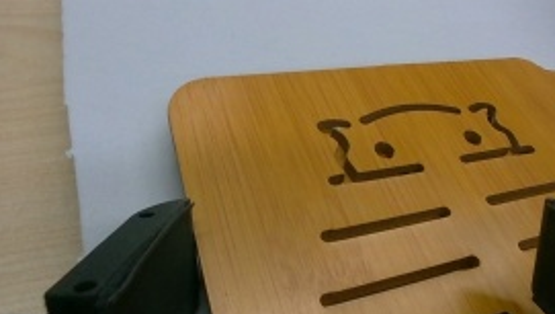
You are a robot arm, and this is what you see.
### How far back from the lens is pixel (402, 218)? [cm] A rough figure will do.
10 cm

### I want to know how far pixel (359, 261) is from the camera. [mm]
90 mm

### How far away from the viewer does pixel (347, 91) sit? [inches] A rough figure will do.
5 in

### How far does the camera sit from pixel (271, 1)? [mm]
190 mm

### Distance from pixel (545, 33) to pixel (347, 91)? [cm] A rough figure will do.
14 cm

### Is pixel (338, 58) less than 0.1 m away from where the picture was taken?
no

